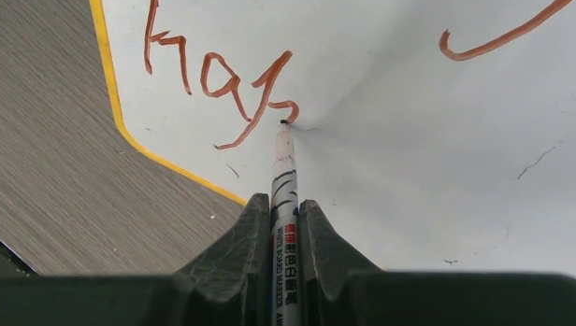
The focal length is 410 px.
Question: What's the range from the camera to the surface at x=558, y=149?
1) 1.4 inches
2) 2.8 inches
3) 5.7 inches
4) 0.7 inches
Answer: 3

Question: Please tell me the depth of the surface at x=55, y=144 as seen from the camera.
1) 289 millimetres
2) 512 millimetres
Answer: 1

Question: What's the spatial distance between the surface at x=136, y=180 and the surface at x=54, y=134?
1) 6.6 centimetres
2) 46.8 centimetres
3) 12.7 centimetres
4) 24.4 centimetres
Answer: 1

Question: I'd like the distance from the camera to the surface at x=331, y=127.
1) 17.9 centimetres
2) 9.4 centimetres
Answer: 1

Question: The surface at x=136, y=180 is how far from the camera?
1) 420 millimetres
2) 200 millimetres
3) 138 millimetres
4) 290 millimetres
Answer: 4

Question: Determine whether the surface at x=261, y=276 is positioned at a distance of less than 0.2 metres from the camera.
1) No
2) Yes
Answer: 2

